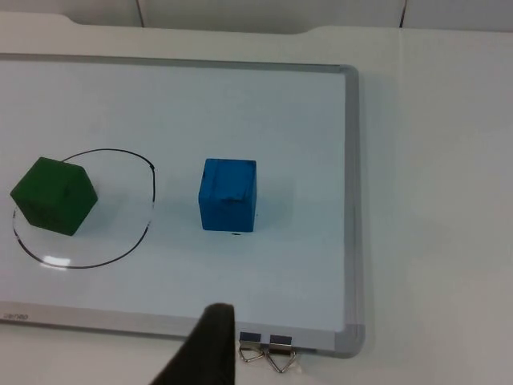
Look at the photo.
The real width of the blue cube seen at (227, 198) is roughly 5.4 cm.
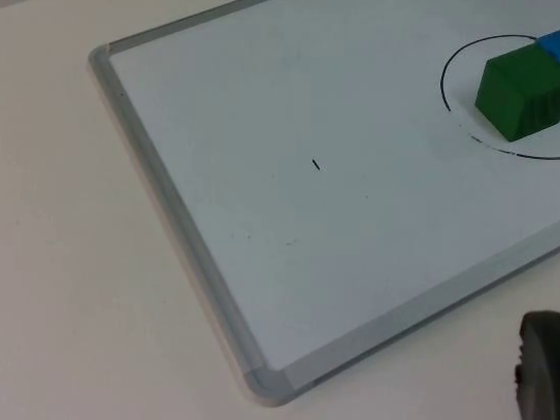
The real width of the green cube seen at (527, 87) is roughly 7.6 cm.
